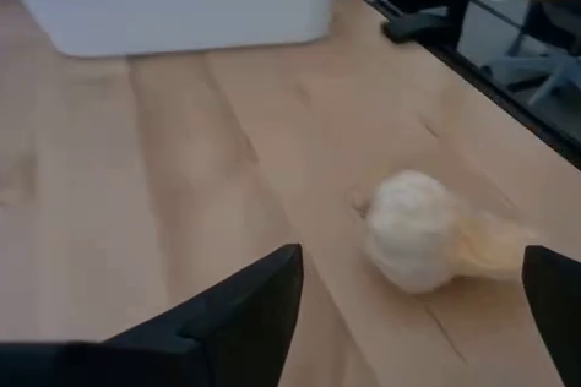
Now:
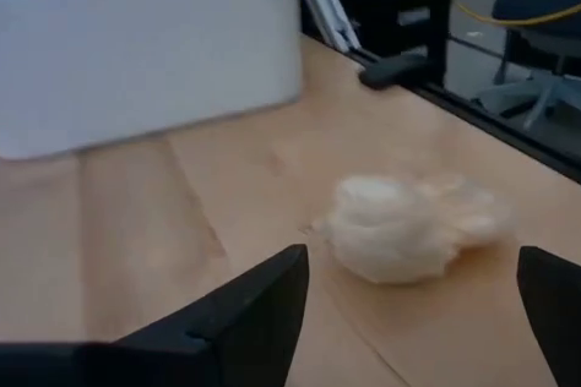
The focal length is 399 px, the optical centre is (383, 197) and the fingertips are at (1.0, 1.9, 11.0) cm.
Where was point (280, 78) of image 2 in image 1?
[311, 21]
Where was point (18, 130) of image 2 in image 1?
[80, 31]
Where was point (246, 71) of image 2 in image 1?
[284, 9]
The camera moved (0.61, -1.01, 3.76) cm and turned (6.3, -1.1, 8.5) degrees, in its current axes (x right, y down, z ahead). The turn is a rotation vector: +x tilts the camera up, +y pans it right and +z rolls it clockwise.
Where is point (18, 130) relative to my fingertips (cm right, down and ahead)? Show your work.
Match in image 1: (80, 31)
Lens distortion: small
With the camera's turn undone = (80, 31) rotated by (-6.3, 1.1, -8.5) degrees = (84, 125)
Parallax in x = 84 - 18 = 66 px
Pixels from centre = 84 - 383 = -299 px
Depth = (focal length * move right - pixels from centre * move ahead) / parallax = (399 * 0.61 - (-299) * 3.76) / 66 = (243.39 - (-1124.24)) / 66 = 1367.63 / 66 = 20.7 cm
Right of the camera: about -19.2 cm
Down from the camera: about -3.5 cm
Offset = (right, down, depth) - fingertips = (-19.2, -3.5, 20.7) - (1.0, 1.9, 11.0) = (-20.2, -5.4, 9.7) cm
Between the fingers? no
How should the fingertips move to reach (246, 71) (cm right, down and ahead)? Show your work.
Match in image 1: (284, 9)
Lens distortion: small
With the camera's turn undone = (284, 9) rotated by (-6.3, 1.1, -8.5) degrees = (274, 76)
Parallax in x = 274 - 246 = 28 px
Pixels from centre = 274 - 383 = -109 px
Depth = (focal length * move right - pixels from centre * move ahead) / parallax = (399 * 0.61 - (-109) * 3.76) / 28 = (243.39 - (-409.84)) / 28 = 653.23 / 28 = 23.3 cm
Right of the camera = (x - centre x) * depth / focal length = (246 - 383) * 23.3 / 399 = -8.0 cm
Down from the camera = (y - centre y) * depth / focal length = (71 - 197) * 23.3 / 399 = -7.4 cm
Offset = (right, down, depth) - fingertips = (-8.0, -7.4, 23.3) - (1.0, 1.9, 11.0) = (-9.0, -9.3, 12.3) cm
Between the fingers? no
